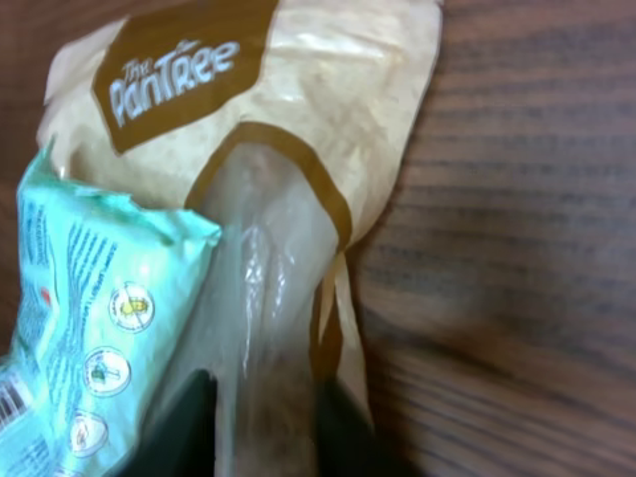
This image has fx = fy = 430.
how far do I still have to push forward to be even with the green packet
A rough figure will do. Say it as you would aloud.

Three centimetres

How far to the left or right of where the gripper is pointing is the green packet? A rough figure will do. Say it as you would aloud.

Seven centimetres left

